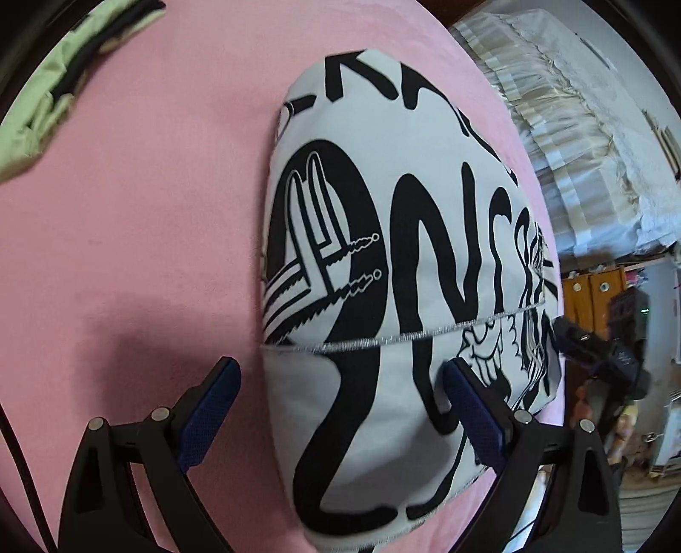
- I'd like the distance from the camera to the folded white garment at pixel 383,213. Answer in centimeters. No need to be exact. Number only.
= 12
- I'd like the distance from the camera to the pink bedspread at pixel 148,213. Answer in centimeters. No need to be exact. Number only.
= 12
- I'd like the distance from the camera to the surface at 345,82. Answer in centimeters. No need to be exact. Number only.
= 13
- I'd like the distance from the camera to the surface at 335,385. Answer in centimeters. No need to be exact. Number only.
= 11
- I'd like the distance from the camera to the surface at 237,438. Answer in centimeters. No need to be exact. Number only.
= 13
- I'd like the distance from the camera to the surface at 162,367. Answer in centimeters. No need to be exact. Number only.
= 12
